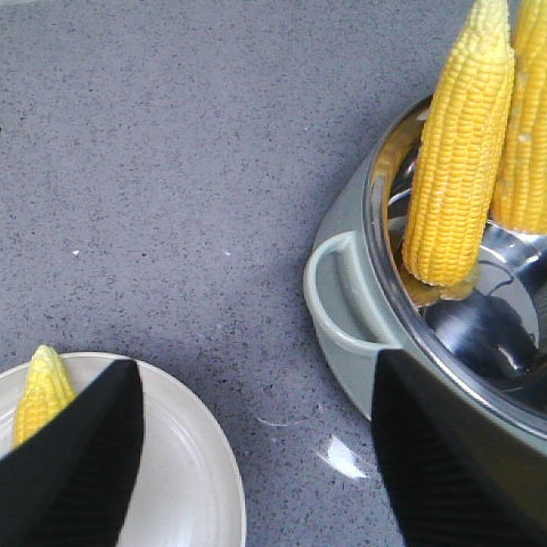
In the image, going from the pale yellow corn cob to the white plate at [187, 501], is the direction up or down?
down
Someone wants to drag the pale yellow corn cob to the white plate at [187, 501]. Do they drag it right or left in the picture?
left
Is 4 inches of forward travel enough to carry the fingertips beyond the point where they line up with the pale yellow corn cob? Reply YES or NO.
NO.
